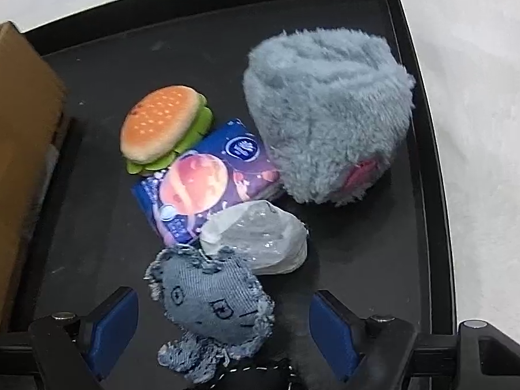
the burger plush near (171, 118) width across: 5.9 centimeters
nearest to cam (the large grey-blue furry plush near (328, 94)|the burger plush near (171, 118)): the large grey-blue furry plush
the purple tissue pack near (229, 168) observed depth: 22.4 centimeters
